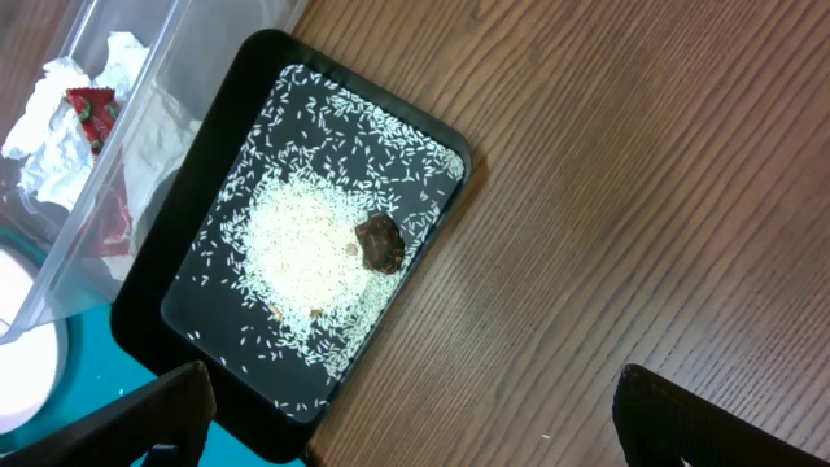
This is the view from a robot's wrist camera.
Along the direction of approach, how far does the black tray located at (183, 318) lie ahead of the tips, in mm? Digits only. 222
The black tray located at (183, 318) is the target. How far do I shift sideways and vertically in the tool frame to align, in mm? left by 197 / down by 145
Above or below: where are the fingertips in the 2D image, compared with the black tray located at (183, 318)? below
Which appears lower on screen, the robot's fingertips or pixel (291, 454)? pixel (291, 454)
